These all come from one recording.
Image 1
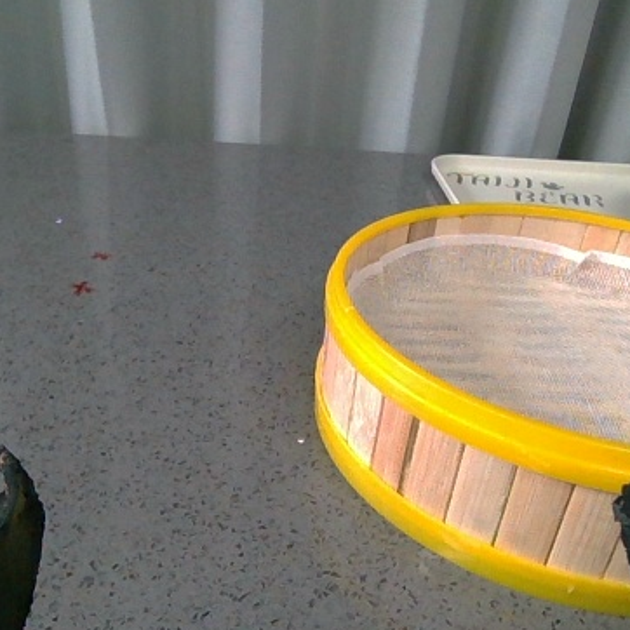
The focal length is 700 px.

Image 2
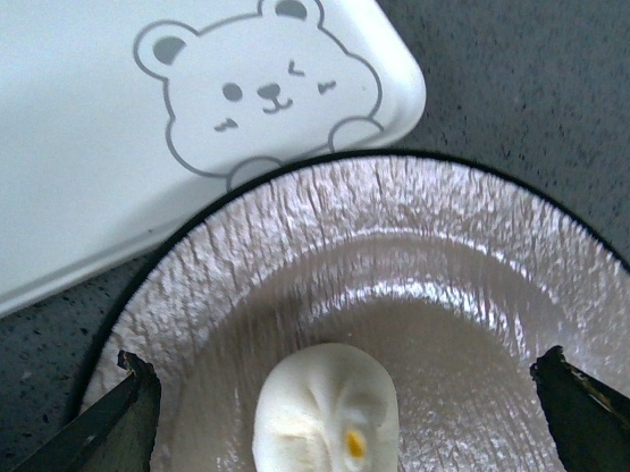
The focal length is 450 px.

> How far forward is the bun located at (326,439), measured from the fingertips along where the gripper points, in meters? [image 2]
0.014 m
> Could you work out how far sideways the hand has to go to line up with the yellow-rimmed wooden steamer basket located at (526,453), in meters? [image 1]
right by 0.073 m
